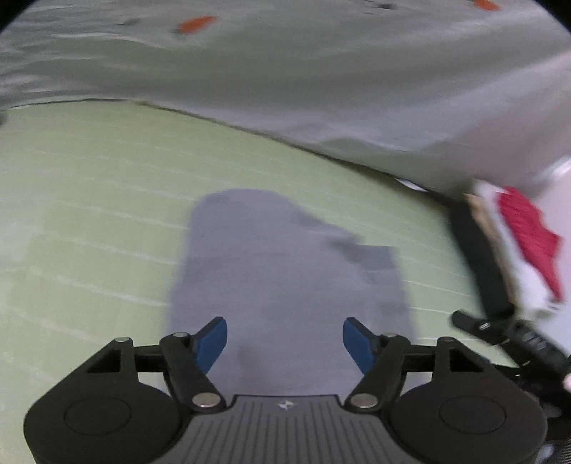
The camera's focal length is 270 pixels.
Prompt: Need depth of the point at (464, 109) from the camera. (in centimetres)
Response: around 34.3cm

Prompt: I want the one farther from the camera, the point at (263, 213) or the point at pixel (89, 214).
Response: the point at (263, 213)

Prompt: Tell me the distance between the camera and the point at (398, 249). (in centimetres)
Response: around 41.4cm

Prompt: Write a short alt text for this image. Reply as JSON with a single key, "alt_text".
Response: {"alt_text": "A dark grey garment lies on a pale green surface in front of a black gripper, with other fabrics nearby."}

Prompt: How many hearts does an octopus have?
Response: An octopus has three hearts.

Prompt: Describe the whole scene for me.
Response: A dark grey garment lies on a pale green surface, with the black jaws of a gripper at the bottom of the view. A pale fabric with orange marks stretches across the top, and a pile of cloth in red, white, beige and black sits on the right. Part of another black gripper is visible at the right edge.

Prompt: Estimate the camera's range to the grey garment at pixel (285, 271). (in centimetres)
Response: around 29.1cm

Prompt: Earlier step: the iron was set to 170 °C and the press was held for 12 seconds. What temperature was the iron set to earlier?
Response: 170 °C

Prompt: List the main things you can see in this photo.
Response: Dark grey garment, pale patterned fabric, pile of cloth items, green surface, black grippers

